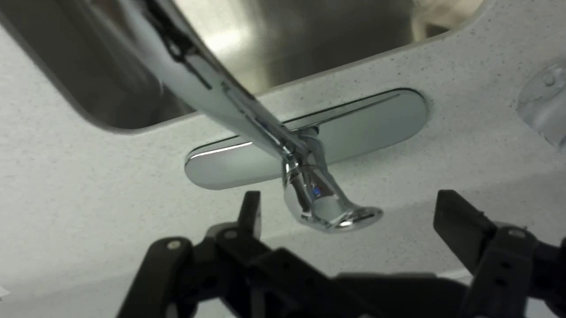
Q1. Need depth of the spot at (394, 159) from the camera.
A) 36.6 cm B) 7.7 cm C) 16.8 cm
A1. A

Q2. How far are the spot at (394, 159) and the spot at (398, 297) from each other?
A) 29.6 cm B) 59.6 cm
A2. A

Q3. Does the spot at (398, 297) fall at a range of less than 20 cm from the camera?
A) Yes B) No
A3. A

